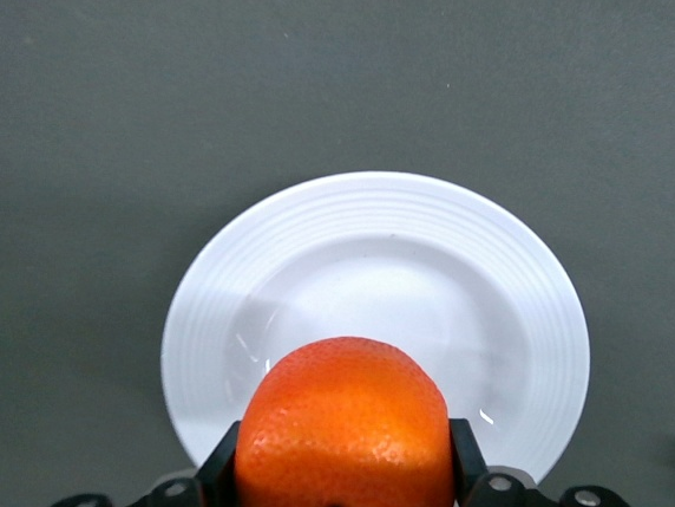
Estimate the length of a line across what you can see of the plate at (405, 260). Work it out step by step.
Actual size: about 21.1 cm
Opposite edges: (168, 311), (587, 333)
Size in pixels = sqrt((587 - 168)^2 + (333 - 311)^2) = 420 px
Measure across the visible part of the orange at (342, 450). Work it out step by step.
Actual size: about 6.0 cm
Opposite edges: (236, 450), (450, 450)
Size in pixels = 450 - 236 = 214 px
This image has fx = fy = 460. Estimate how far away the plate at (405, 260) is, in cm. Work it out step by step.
Depth = focal length * actual size / size in pixels = 460 * 21.1 / 420 = 23.1 cm
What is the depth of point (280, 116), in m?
0.23
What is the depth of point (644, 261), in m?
0.26
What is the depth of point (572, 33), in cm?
21.8
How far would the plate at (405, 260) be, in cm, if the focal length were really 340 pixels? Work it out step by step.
Depth = focal length * actual size / size in pixels = 340 * 21.1 / 420 = 17.1 cm
